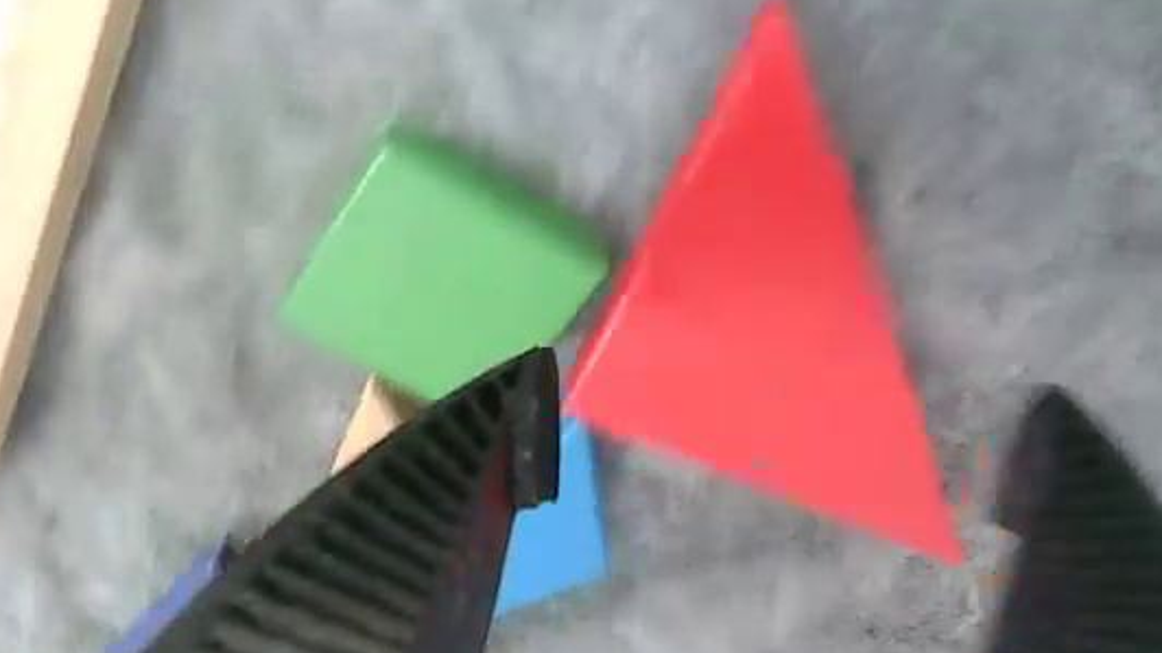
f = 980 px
the green square measured width: 1.4 inches
distance the red triangle located at (x=745, y=357) to the light blue triangle located at (x=555, y=553): 2.0 inches
larger camera distance the red triangle located at (x=745, y=357) or the light blue triangle located at (x=555, y=553): The light blue triangle
